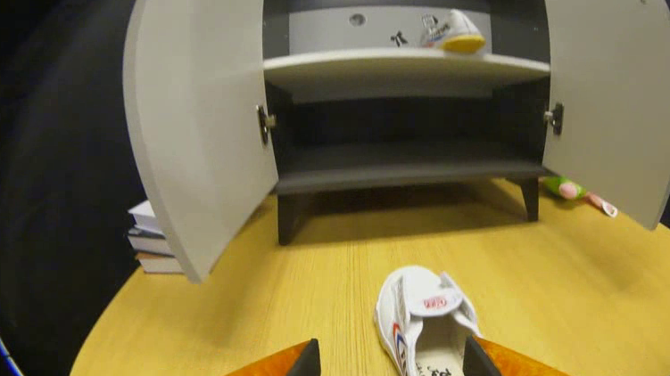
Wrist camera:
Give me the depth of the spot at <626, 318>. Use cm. 16.5 cm.
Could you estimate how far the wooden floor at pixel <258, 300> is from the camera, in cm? 34.3 cm.
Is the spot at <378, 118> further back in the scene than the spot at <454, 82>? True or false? True.
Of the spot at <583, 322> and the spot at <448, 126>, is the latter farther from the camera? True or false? True.
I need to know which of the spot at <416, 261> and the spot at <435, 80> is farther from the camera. The spot at <435, 80>.
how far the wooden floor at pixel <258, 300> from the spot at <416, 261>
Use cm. 22.7 cm.
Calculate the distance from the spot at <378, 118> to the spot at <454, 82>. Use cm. 18.2 cm.
